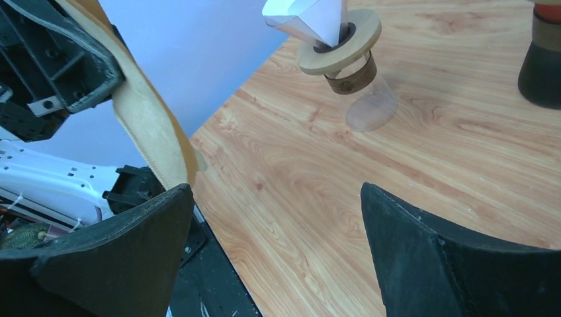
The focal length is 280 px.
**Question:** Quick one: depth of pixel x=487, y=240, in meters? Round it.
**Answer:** 0.08 m

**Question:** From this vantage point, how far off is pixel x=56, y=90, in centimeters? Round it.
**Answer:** 20 cm

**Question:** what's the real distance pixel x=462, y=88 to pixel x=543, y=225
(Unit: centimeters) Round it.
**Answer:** 21 cm

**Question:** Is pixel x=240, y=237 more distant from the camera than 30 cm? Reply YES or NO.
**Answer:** YES

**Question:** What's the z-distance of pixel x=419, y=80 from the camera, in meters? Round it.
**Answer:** 0.45 m

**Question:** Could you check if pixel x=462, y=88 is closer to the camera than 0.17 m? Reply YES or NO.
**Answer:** NO

